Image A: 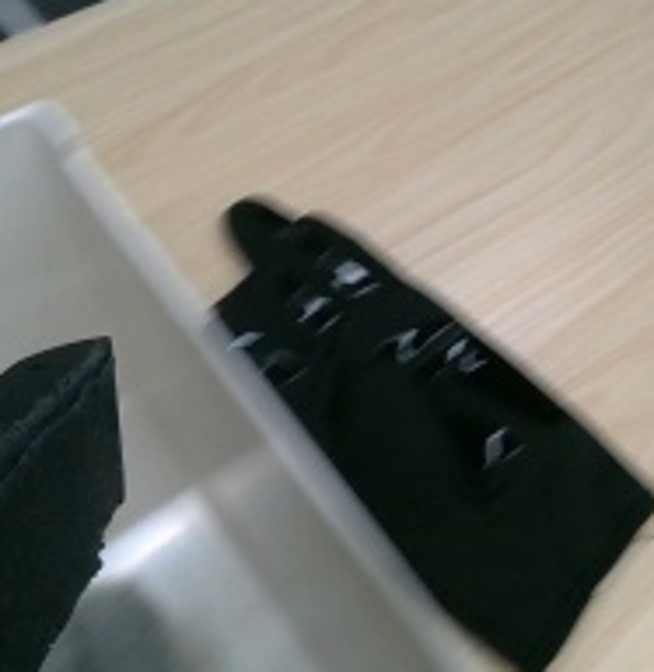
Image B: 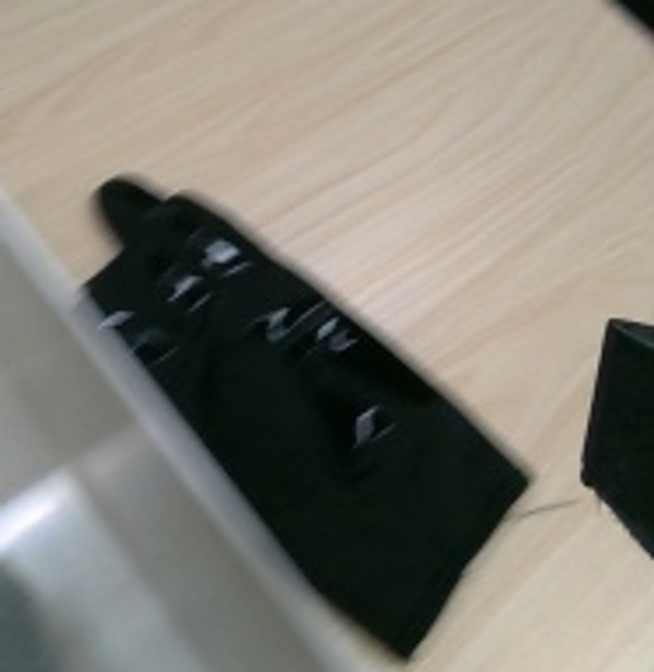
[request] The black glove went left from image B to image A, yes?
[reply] no
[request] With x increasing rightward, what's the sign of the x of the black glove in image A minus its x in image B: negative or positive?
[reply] positive
